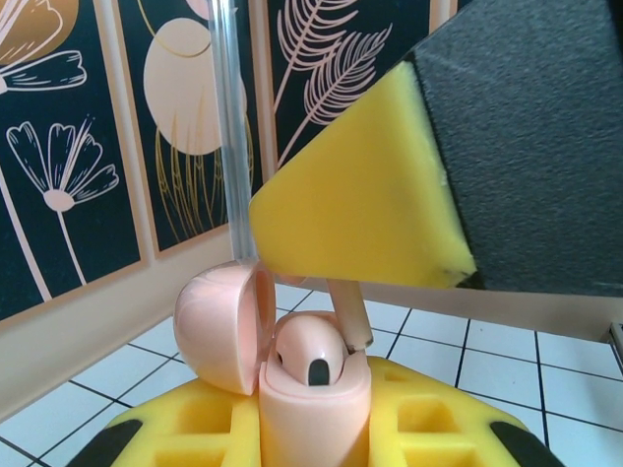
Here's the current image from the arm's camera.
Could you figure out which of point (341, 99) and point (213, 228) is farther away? point (213, 228)
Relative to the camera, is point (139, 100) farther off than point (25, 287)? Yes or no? yes
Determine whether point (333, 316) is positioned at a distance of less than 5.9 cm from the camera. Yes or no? no
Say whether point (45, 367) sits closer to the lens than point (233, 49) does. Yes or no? yes
